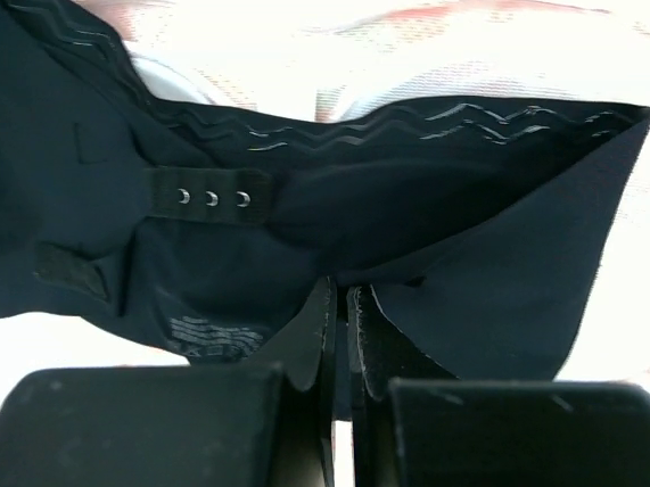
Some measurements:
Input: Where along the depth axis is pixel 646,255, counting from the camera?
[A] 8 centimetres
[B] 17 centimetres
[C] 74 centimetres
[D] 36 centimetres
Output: [B]
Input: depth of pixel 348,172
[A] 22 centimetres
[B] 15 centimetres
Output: [B]
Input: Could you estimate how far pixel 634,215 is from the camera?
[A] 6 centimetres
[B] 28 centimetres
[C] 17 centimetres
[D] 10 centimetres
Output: [C]
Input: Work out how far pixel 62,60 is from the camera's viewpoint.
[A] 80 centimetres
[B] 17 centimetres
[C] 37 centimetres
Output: [B]
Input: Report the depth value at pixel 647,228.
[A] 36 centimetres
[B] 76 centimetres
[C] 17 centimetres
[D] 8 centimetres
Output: [C]
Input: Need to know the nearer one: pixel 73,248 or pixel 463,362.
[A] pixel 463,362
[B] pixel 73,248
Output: [A]
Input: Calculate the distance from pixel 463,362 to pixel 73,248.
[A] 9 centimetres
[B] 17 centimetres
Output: [B]
